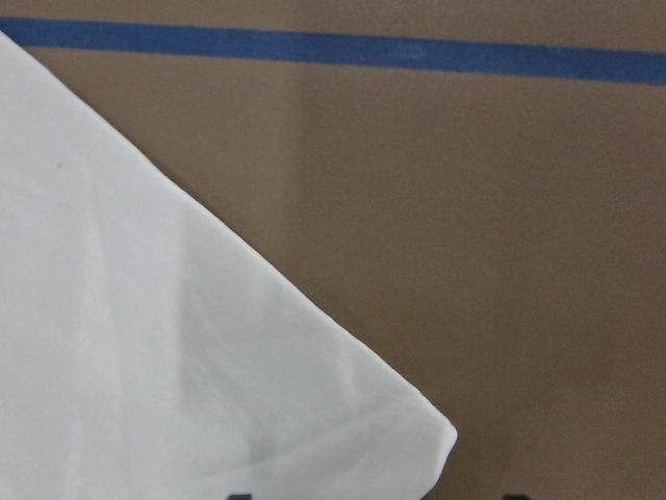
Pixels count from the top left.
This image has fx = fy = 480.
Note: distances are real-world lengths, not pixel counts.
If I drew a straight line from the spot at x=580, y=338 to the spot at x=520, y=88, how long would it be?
roughly 9 cm

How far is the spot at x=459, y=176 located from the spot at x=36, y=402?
roughly 17 cm

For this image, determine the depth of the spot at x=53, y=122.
roughly 17 cm

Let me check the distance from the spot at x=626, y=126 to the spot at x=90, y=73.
roughly 18 cm

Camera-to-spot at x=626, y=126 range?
roughly 16 cm

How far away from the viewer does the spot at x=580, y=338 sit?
roughly 16 cm

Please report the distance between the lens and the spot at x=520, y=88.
roughly 16 cm

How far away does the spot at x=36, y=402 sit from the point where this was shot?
roughly 18 cm

